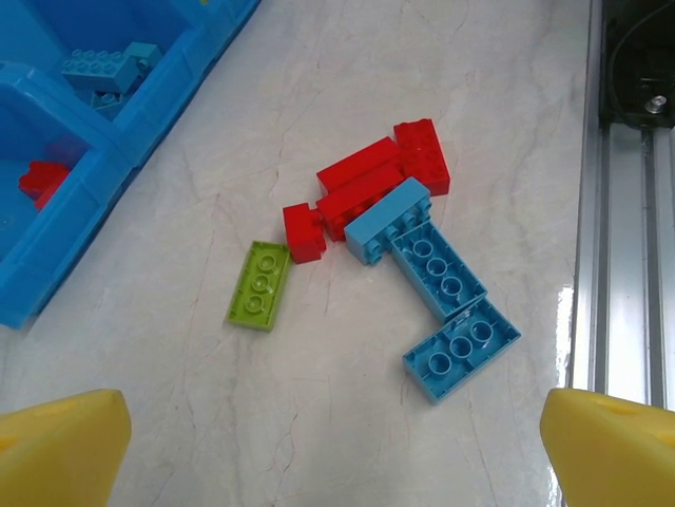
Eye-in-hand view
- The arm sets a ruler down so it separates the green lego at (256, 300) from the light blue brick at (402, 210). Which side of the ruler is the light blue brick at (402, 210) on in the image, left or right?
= right
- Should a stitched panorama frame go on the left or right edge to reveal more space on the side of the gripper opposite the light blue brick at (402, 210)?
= left
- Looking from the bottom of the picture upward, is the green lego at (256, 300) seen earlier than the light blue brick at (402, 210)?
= yes
